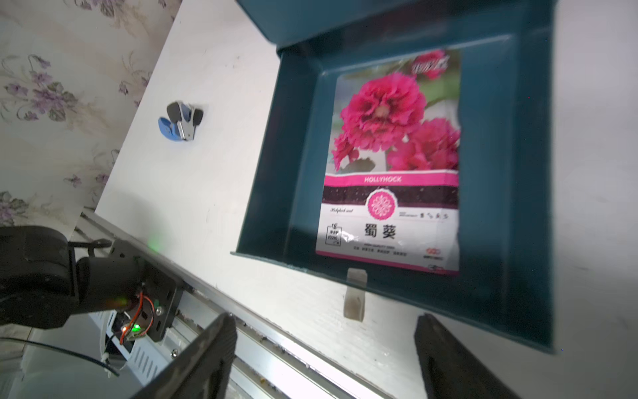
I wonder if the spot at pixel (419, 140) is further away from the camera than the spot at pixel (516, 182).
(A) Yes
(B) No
(A)
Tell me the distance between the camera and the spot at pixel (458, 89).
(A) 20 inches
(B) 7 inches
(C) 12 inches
(B)
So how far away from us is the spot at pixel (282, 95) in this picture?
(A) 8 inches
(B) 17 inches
(A)
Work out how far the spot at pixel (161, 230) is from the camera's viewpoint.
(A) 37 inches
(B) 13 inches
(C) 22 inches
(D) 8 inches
(B)
